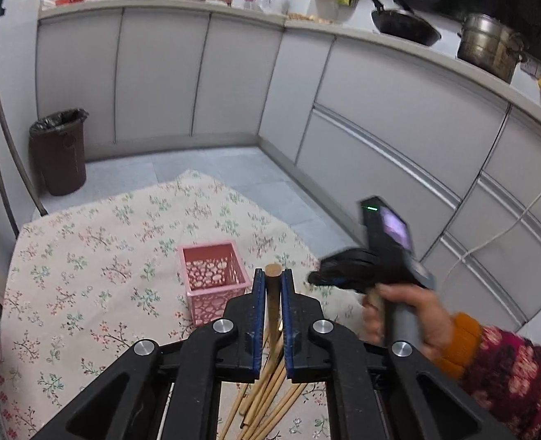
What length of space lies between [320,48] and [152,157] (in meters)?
0.946

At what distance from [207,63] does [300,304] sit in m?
1.228

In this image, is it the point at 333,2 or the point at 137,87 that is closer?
the point at 137,87

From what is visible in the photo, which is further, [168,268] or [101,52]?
[101,52]

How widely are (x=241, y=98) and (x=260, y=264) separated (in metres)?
1.061

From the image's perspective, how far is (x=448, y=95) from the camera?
0.535 meters

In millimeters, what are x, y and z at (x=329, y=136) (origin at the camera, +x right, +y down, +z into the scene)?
(242, -342, 977)

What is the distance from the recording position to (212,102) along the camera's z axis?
3.813ft

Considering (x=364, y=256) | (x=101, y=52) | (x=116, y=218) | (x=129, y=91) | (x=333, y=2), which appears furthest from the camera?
(x=333, y=2)

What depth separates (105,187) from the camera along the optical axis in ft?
2.957

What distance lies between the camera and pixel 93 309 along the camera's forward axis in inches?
11.54

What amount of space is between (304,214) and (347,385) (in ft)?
3.366

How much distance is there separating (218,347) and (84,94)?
1.216 meters

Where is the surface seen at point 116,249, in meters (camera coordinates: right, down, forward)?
(-0.269, 0.052, 0.383)

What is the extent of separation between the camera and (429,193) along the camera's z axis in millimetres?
670

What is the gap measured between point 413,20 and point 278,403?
127.4 cm

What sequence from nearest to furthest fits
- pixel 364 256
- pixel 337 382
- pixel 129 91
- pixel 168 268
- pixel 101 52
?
pixel 337 382
pixel 364 256
pixel 168 268
pixel 101 52
pixel 129 91

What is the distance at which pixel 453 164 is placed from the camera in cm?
58.2

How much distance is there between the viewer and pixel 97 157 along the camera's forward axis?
1.003 meters

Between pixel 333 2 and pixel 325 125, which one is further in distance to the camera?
pixel 333 2

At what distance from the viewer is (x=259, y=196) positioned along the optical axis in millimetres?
1104

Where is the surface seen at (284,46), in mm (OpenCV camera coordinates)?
(68, -883, 1071)

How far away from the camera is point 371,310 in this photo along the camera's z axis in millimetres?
246
